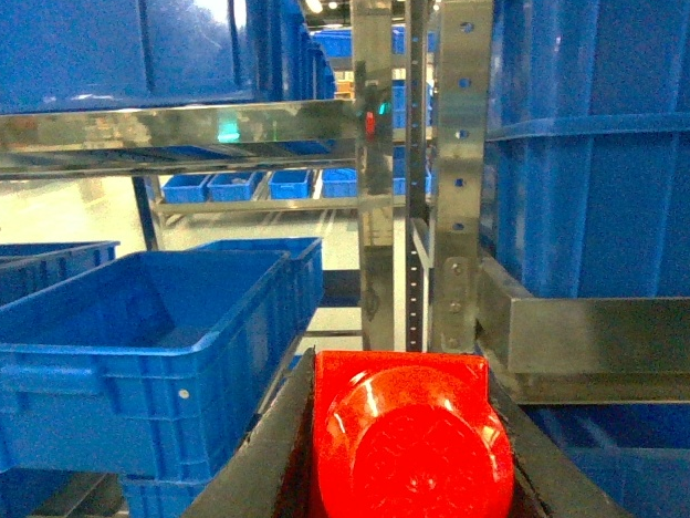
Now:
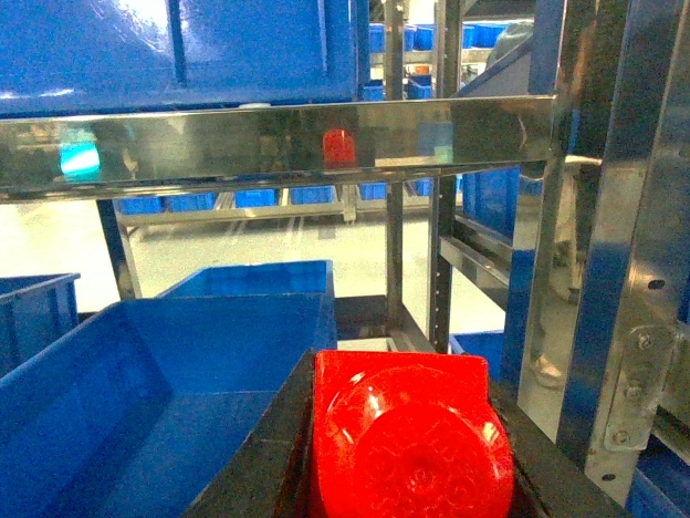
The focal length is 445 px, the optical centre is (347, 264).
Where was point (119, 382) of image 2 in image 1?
[134, 310]
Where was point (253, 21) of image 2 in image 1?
[192, 55]
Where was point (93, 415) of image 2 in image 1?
[111, 328]
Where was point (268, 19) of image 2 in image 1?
[200, 53]
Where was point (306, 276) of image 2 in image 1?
[301, 249]
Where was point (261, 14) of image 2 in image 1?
[196, 51]
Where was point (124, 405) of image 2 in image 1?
[136, 328]
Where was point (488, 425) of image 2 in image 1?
on the gripper
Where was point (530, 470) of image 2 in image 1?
on the gripper
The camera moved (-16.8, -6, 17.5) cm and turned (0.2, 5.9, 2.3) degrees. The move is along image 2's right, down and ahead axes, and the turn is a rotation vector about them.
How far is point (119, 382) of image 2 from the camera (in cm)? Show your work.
Match in image 1: (134, 310)
Lens distortion: small
Without the rotation = (134, 310) rotated by (-0.2, -5.9, -2.3) degrees = (77, 324)
Parallax in y = 324 - 382 = -58 px
Pixels from centre = 324 - 264 = 60 px
Depth = (focal length × move down - pixels from centre × move ahead) / parallax = (445 × (-6) - 60 × 17.5) / (-58) = (-2670 - 1050) / (-58) = -3720 / (-58) = 64.1 cm
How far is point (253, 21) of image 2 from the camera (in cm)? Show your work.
Match in image 1: (192, 55)
Lens distortion: small
Without the rotation = (192, 55) rotated by (-0.2, -5.9, -2.3) degrees = (130, 55)
Parallax in x = 130 - 253 = -123 px
Pixels from centre = 130 - 347 = -217 px
Depth = (focal length × move right - pixels from centre × move ahead) / parallax = (445 × (-16.8) - (-217) × 17.5) / (-123) = (-7476 - (-3797.5)) / (-123) = -3678.5 / (-123) = 29.9 cm
